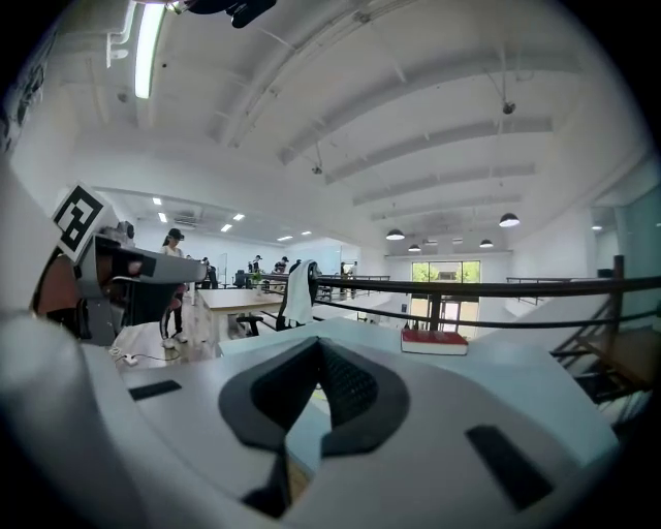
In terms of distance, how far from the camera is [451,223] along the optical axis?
16.781 feet

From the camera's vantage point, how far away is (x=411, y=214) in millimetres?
5094

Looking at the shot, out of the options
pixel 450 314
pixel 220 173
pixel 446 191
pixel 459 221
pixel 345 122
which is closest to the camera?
pixel 345 122

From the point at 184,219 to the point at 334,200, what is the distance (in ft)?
18.227

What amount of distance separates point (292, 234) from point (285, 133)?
137.96 inches

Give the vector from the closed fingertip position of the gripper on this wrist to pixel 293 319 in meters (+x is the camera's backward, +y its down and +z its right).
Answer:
(-1.060, 0.386, -0.231)

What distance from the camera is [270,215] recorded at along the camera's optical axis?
3253mm

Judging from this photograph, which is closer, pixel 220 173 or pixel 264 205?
pixel 220 173

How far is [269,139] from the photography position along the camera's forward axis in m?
2.586

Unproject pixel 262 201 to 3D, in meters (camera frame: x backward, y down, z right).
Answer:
(-3.126, -1.333, -1.331)

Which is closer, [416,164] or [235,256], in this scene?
[416,164]

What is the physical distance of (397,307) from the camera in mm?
6942

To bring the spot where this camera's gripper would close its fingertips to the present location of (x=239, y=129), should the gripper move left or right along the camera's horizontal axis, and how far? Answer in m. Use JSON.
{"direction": "left", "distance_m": 1.482}

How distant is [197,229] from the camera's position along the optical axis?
16.234ft

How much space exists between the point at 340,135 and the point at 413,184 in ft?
8.718

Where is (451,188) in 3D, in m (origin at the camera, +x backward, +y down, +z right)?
(-3.565, -2.197, 3.729)

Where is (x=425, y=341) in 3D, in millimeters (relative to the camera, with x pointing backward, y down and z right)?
(-521, 310, 400)

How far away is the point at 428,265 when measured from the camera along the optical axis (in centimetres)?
605.9

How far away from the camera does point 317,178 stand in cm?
403.0

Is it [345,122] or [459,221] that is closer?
[345,122]

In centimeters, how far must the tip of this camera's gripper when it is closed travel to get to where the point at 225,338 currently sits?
296.4

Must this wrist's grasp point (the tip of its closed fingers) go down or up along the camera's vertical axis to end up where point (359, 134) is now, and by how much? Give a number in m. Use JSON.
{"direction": "up", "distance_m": 2.674}

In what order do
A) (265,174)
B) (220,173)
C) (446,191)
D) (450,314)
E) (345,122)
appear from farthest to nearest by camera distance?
(450,314), (446,191), (265,174), (220,173), (345,122)

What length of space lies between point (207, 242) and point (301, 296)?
597.3cm

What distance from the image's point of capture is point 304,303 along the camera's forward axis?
1140mm

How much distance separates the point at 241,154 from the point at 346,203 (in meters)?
3.562

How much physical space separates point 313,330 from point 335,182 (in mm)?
4258
